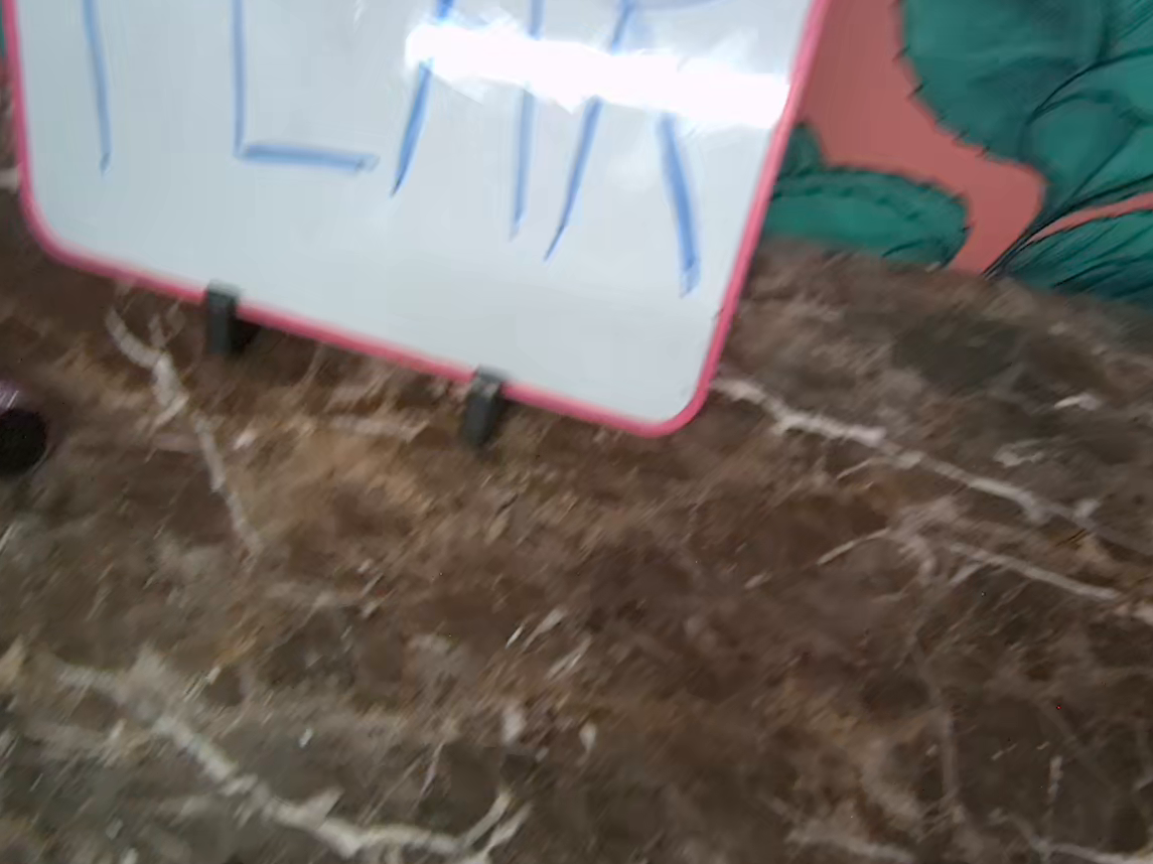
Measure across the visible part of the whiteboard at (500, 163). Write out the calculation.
Real size ≈ 34.0 cm
Endpoints: (22, 163), (776, 163)
Apparent size = 776 - 22 = 754 px
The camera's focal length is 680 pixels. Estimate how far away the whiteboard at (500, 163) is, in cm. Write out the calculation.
Distance = focal length · real size / apparent size = 680 · 34.0 / 754 = 30.7 cm
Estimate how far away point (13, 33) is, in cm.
29.4
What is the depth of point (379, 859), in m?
0.24
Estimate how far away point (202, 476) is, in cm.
31.1
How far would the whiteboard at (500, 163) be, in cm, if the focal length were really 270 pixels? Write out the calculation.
Distance = focal length · real size / apparent size = 270 · 34.0 / 754 = 12.2 cm
